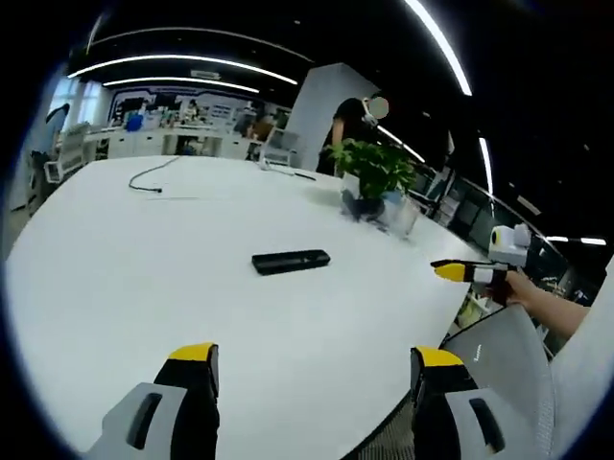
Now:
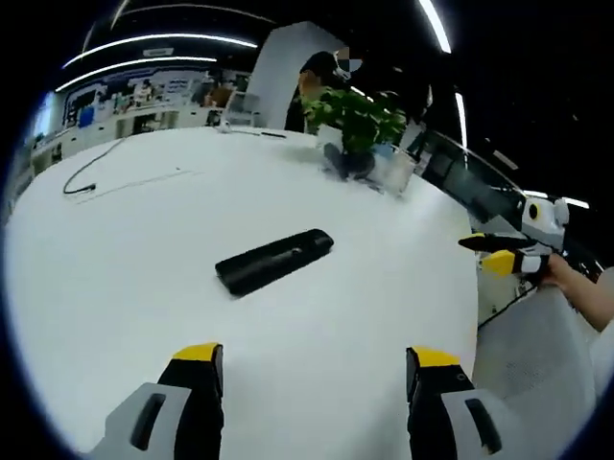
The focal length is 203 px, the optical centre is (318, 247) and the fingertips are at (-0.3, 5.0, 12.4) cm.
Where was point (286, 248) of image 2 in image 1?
[297, 257]
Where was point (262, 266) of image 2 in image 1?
[280, 263]
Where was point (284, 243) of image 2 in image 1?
[297, 254]
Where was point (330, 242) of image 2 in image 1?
[328, 260]
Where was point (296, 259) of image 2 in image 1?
[303, 264]
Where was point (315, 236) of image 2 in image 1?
[319, 254]
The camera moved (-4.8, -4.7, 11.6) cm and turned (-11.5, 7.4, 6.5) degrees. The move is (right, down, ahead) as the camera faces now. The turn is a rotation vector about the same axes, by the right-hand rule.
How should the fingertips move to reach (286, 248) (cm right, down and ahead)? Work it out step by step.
Match in image 1: (297, 257)
Lens distortion: small
Without the rotation = (297, 257) rotated by (11.5, -7.4, -6.5) degrees = (269, 220)
Parallax in y = 220 − 248 = -28 px
Pixels from centre = 220 − 247 = -27 px
Depth = (focal length × move down − pixels from centre × move ahead) / parallax = (203 × (-4.7) − (-27) × 11.6) / (-28) = (-954.1 − (-313.2)) / (-28) = -640.9 / (-28) = 22.9 cm
Right of the camera = (x − centre x) × depth / focal length = (286 − 318) × 22.9 / 203 = -3.6 cm
Down from the camera = (y − centre y) × depth / focal length = (248 − 247) × 22.9 / 203 = 0.1 cm
From the fingertips = (right, down, depth) − fingertips = (-3.6, 0.1, 22.9) − (-0.3, 5.0, 12.4) = (-3.3, -4.9, 10.5) cm
Between the fingers? no
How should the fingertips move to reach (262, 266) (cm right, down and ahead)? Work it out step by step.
Match in image 1: (280, 263)
Lens distortion: small
Without the rotation = (280, 263) rotated by (11.5, -7.4, -6.5) degrees = (252, 228)
Parallax in y = 228 − 266 = -38 px
Pixels from centre = 228 − 247 = -19 px
Depth = (focal length × move down − pixels from centre × move ahead) / parallax = (203 × (-4.7) − (-19) × 11.6) / (-38) = (-954.1 − (-220.4)) / (-38) = -733.7 / (-38) = 19.3 cm
Right of the camera ≈ -5.5 cm
Down from the camera ≈ 1.9 cm
From the fingertips = (right, down, depth) − fingertips = (-5.5, 1.9, 19.3) − (-0.3, 5.0, 12.4) = (-5.2, -3.1, 6.9) cm
Between the fingers? no
